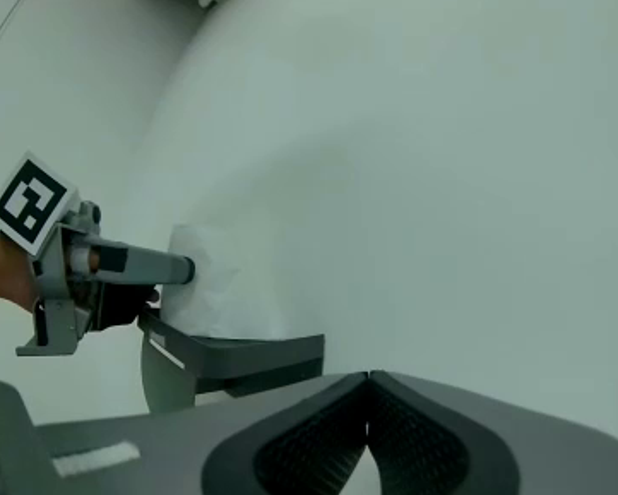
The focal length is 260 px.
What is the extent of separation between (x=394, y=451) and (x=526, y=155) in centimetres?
21.6

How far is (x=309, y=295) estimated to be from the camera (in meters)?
0.27

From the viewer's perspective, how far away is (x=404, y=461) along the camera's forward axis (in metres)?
0.07

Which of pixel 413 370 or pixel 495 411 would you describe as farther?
pixel 413 370

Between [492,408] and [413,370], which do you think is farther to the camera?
[413,370]

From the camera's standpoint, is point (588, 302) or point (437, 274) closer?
point (588, 302)

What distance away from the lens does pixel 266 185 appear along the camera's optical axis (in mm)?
359

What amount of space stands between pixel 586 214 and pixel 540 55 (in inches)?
6.35

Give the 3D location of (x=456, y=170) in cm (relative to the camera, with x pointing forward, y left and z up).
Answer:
(18.8, -12.1, 6.6)

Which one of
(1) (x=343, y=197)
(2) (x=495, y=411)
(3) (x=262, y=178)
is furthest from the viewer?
(3) (x=262, y=178)

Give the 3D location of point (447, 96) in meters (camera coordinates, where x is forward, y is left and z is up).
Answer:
(0.203, -0.126, 0.148)

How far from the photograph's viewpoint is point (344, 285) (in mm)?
244

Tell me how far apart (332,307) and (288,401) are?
170mm

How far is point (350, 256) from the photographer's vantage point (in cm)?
24.6

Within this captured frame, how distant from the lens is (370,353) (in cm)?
21.4

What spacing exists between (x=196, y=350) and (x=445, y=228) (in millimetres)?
216

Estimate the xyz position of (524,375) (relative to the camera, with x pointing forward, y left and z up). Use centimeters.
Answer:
(12.8, -14.4, -9.2)

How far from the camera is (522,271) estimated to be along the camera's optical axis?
0.464 ft

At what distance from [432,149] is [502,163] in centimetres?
6.4

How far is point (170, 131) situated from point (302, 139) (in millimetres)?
712

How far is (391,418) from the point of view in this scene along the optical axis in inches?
3.16

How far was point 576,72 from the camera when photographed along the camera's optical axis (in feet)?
0.39

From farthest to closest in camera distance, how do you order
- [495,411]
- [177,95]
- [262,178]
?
[177,95]
[262,178]
[495,411]
